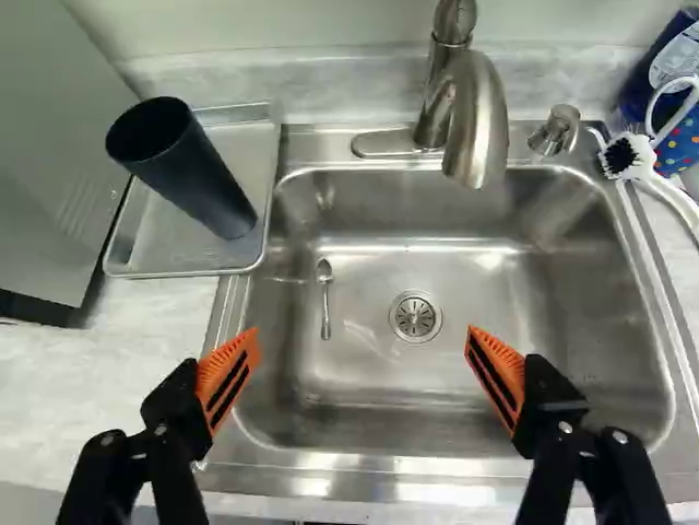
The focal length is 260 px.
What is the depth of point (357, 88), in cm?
44.5
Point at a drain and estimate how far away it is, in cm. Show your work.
Position in the image: (413, 316)
Edges: (397, 297), (432, 338)
Apparent size = √((432 - 397)² + (338 - 297)²) = 54 px
Real size ≈ 10.8 cm
Depth = focal length × real size / apparent size = 260 × 10.8 / 54 = 52.0 cm
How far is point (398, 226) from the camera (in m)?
0.569
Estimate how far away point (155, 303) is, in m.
0.388
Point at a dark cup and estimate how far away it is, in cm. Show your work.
Position in the image: (158, 141)
Edges: (165, 198), (209, 141)
Apparent size = √((209 - 165)² + (198 - 141)²) = 72 px
Real size ≈ 7.8 cm
Depth = focal length × real size / apparent size = 260 × 7.8 / 72 = 28.2 cm
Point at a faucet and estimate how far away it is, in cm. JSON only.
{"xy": [462, 120], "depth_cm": 20.3}
